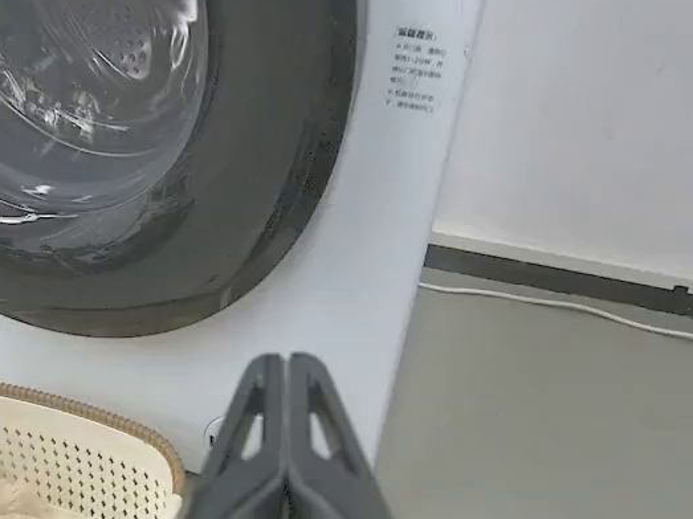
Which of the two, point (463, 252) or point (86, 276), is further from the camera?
point (463, 252)

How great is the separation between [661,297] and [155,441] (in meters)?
0.820

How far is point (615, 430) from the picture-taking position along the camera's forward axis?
833mm

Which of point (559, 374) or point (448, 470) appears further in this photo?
point (559, 374)

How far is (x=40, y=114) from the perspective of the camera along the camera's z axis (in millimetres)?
532

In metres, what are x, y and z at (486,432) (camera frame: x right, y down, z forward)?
(0.173, 0.213, 0.808)

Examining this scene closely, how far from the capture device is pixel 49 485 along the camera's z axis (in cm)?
60.3

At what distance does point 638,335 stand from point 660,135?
288 mm

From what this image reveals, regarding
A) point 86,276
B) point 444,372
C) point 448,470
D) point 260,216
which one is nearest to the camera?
point 260,216

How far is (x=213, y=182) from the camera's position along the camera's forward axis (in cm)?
42.4

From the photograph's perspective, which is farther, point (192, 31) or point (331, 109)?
point (192, 31)

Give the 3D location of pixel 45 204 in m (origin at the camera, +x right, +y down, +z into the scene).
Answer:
(-0.245, -0.046, 0.515)

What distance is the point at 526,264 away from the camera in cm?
105.3

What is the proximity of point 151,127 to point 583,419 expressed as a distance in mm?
645

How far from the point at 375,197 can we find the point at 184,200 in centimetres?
12.8

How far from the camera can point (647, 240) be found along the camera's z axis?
1000mm

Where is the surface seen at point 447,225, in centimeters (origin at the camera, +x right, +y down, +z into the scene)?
(15.4, -5.1, 105.1)

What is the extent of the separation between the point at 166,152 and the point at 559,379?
640 millimetres

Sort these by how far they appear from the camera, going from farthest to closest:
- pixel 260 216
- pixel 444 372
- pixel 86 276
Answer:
pixel 444 372, pixel 86 276, pixel 260 216

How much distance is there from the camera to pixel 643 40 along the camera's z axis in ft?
2.861

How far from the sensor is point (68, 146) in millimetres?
539

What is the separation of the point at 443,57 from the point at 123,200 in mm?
256

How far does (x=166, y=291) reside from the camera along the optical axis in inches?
18.52
